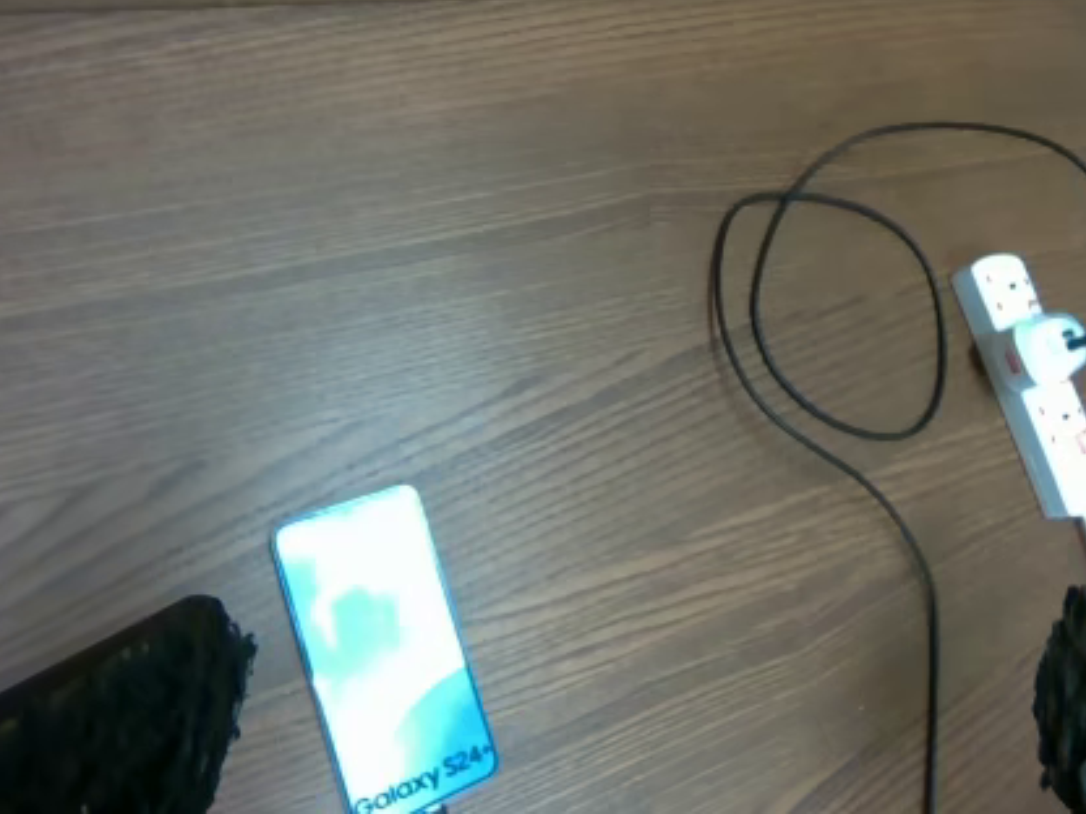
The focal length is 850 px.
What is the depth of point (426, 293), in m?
0.50
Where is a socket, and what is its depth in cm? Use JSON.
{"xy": [1063, 463], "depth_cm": 64.8}
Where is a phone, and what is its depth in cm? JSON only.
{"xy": [369, 601], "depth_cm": 43.9}
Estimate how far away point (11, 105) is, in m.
0.44
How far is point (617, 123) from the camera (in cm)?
59.0
